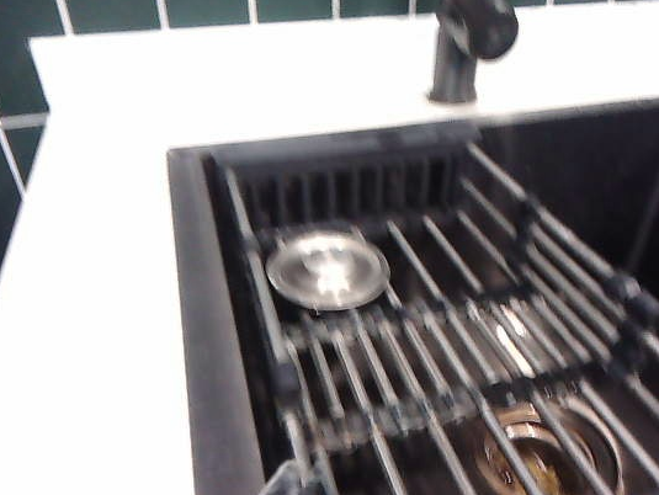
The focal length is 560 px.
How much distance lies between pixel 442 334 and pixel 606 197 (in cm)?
29.6

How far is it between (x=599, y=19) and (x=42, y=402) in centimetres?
62.8

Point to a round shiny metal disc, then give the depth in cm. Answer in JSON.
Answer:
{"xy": [327, 271], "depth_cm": 38.6}

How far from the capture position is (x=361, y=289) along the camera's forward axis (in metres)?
0.378

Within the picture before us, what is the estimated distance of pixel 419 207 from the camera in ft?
1.542

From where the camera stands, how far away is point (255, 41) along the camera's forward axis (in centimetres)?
51.8

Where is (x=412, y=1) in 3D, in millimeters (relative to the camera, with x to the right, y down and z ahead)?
(80, -237, 545)

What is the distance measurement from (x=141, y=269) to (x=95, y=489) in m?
0.132

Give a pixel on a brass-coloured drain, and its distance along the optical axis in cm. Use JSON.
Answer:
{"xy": [543, 459], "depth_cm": 45.1}

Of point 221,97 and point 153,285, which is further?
point 221,97

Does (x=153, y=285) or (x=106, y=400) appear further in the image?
(x=153, y=285)

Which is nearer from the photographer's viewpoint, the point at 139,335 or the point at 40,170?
the point at 139,335

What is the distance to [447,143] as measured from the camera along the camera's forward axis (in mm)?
441

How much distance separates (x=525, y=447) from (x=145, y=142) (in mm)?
396

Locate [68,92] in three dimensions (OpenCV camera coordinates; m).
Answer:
(-0.224, -0.133, 0.501)

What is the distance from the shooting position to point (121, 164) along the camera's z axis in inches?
16.27

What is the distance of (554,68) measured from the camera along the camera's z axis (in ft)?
2.010

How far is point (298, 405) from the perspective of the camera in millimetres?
245

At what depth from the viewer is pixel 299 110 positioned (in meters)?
0.503
